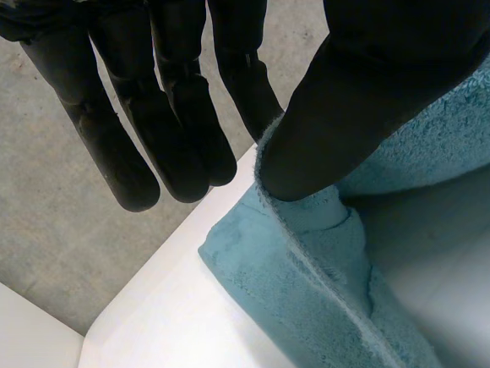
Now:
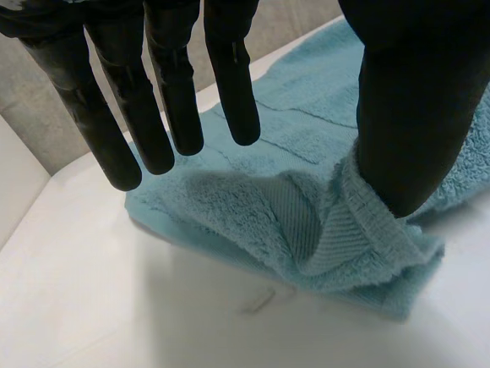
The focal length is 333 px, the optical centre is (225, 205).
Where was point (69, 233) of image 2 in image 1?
out of view
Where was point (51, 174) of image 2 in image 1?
[83, 335]
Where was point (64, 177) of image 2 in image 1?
[100, 337]
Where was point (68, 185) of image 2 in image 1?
[103, 349]
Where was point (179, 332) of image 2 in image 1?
out of view
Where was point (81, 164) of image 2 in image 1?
[109, 318]
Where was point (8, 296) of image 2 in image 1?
out of view
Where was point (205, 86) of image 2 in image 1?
[197, 203]
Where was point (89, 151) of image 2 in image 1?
[111, 299]
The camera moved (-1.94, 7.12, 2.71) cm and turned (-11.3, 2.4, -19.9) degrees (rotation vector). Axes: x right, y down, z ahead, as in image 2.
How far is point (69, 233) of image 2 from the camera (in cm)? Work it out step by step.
Same point in image 1: out of view, so can't triangulate
Depth by eye ~ 34.2 cm
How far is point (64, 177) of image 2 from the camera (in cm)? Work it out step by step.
Same point in image 1: (100, 337)
Lens distortion: small
Without the rotation = (100, 337) rotated by (11.3, -2.4, 19.9) degrees = (64, 218)
Parallax in y = 218 - 177 = 41 px
Pixels from centre = 218 - 205 = 13 px
Depth = (focal length * move down - pixels from centre * move ahead) / parallax = (333 * 7.12 - 13 * 2.71) / 41 = (2370.96 - 35.23) / 41 = 2335.73 / 41 = 57.0 cm
